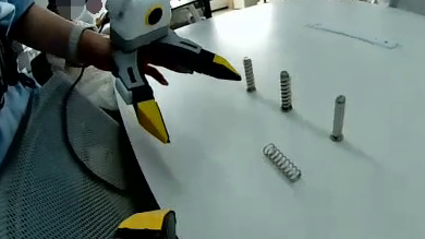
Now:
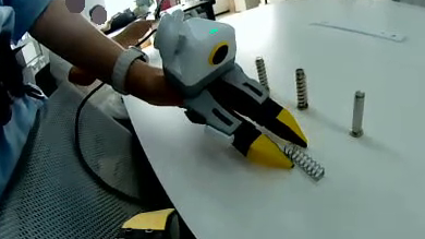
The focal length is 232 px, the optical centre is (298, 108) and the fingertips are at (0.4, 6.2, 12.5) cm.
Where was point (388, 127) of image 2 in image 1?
[371, 133]
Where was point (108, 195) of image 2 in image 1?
[94, 184]
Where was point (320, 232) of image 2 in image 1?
[296, 234]
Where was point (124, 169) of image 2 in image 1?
[111, 160]
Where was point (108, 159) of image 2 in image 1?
[96, 149]
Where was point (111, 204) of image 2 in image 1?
[97, 194]
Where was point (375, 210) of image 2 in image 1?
[351, 215]
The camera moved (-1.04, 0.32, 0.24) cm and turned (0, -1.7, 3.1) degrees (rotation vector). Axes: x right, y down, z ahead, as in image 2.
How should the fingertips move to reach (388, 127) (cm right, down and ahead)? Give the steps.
Same point in image 1: (371, 133)
Lens distortion: small
Corrected for the turn = (371, 133) rotated by (0, 1.7, -3.1) degrees = (380, 129)
Disparity in x = 380 - 388 = -8 px, too small to triangulate
Depth by eye ≈ 28.1 cm
Right of the camera ≈ 11.5 cm
Down from the camera ≈ 2.4 cm
From the fingertips = (right, down, depth) - fingertips = (11.5, 2.4, 28.1) - (0.4, 6.2, 12.5) = (11.1, -3.8, 15.6) cm
If I closed now, would that point be between the fingertips? no
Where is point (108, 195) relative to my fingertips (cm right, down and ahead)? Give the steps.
Same point in image 1: (94, 184)
Lens distortion: too large to triangulate
Depth by eye ≈ 16.6 cm
Right of the camera ≈ -19.7 cm
Down from the camera ≈ 9.1 cm
From the fingertips = (right, down, depth) - fingertips = (-19.7, 9.1, 16.6) - (0.4, 6.2, 12.5) = (-20.1, 2.9, 4.1) cm
If I closed now, would that point be between the fingertips? no
